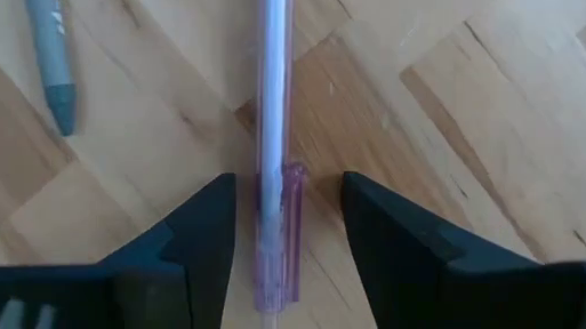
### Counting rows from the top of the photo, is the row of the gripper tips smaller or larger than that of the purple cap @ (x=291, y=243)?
smaller

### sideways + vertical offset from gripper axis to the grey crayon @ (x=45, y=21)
left by 7.0cm, up by 4.7cm

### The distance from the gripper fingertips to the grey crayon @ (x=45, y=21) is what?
8.5cm

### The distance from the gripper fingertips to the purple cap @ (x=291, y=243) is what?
1.7cm

